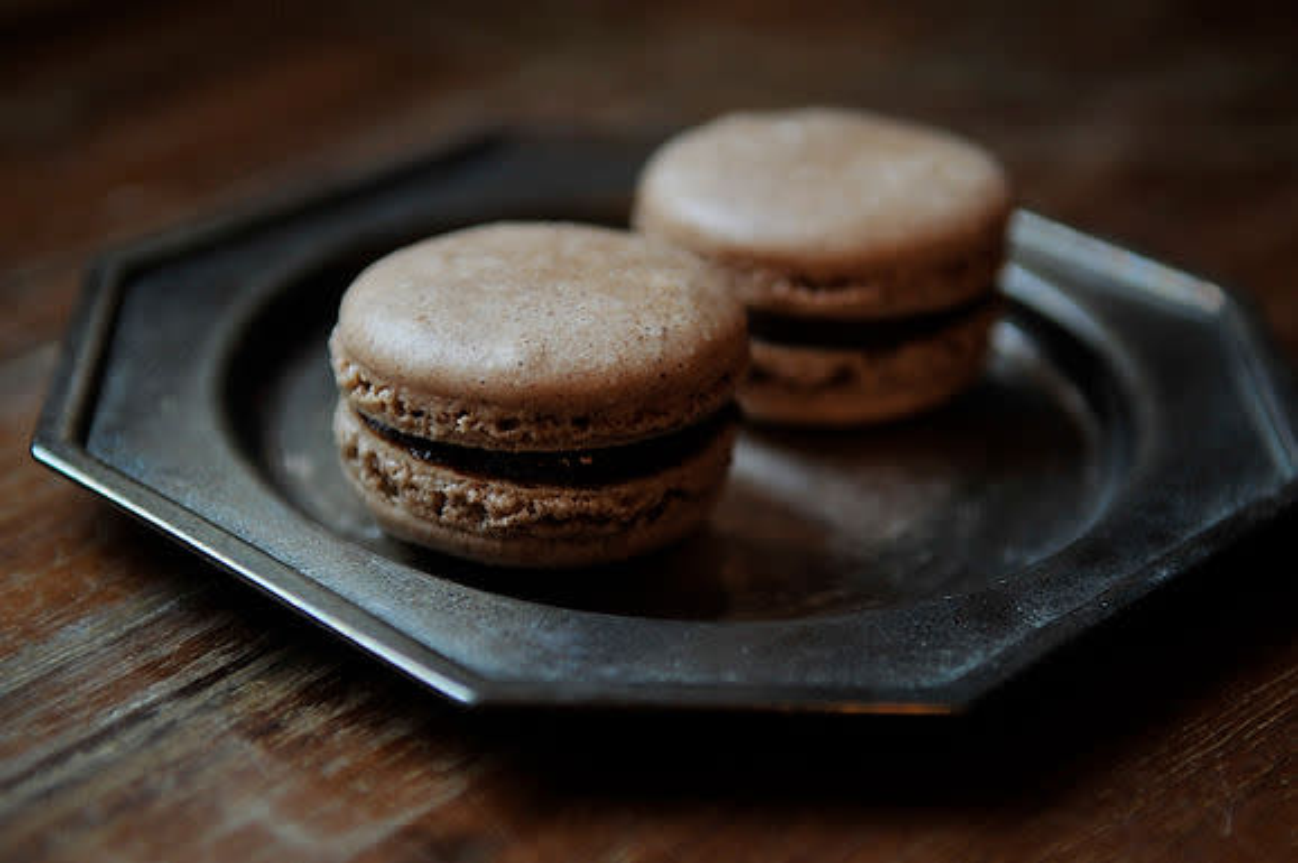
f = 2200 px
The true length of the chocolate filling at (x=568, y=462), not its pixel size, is 1.5 inches.
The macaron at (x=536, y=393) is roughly 1.7 inches across.
